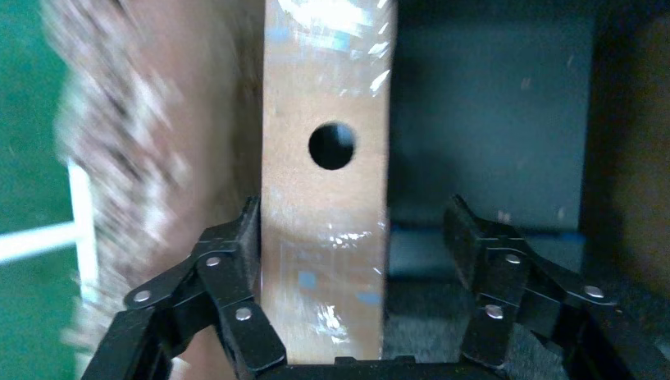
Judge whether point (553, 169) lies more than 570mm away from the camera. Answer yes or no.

no

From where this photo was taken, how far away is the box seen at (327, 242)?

about 139mm

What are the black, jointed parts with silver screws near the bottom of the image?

The gripper's fingers

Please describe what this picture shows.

The picture shows a close-up view of a black gripper above a tan, shiny-surfaced strip with a round dark hole, beside a dark rectangular surface, with a blurred green area with white lines at the left.

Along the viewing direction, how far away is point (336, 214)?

about 139mm

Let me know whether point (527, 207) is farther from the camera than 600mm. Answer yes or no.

no

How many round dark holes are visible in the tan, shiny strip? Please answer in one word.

One

